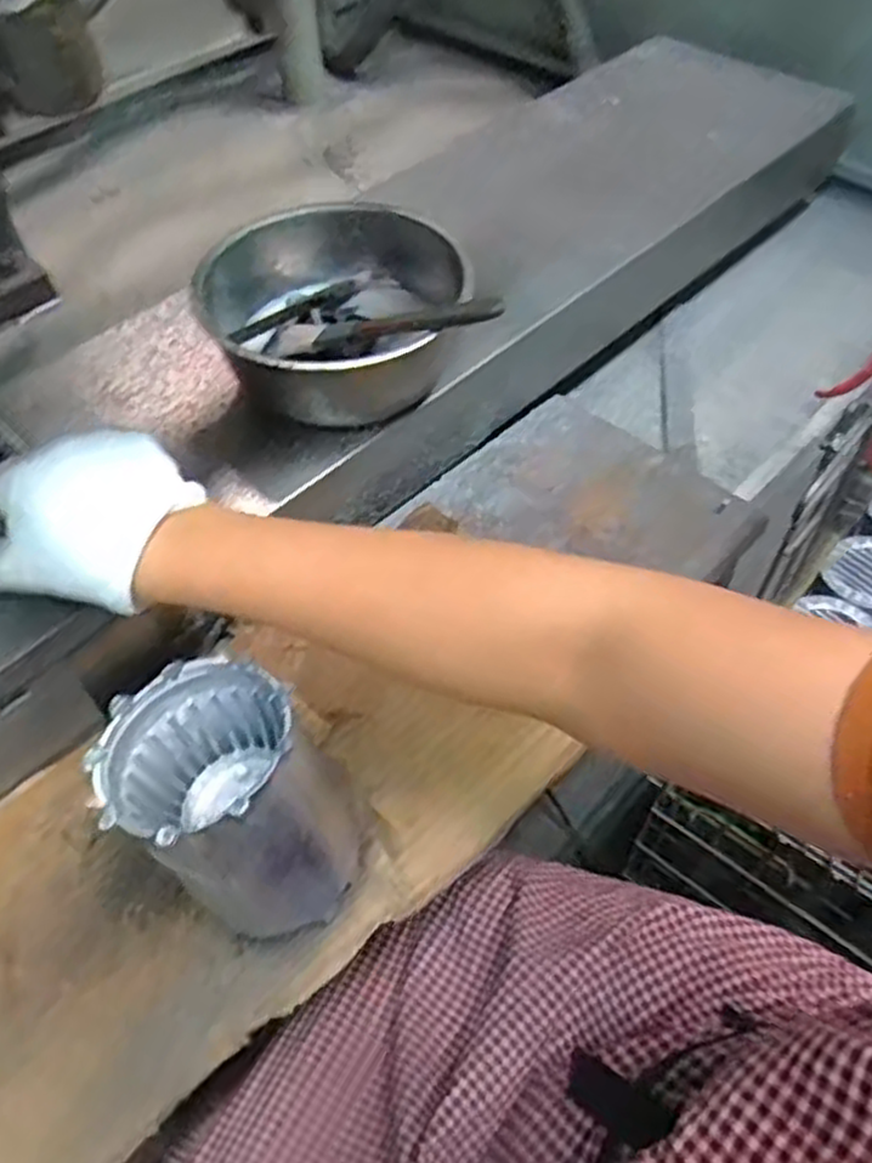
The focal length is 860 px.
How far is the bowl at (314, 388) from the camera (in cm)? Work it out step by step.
Opposite edges: (189, 290), (474, 292)
Actual span ≈ 20.6 cm
Span in pixels = √((474 - 189)² + (292 - 290)²) = 285 px
Depth = focal length · actual span / span in pixels = 860 · 20.6 / 285 = 62.2 cm
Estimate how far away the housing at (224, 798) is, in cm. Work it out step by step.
Opposite edges: (116, 698), (354, 883)
Actual span ≈ 15.2 cm
Span in pixels = √((354 - 116)² + (883 - 698)²) = 301 px
Depth = focal length · actual span / span in pixels = 860 · 15.2 / 301 = 43.4 cm
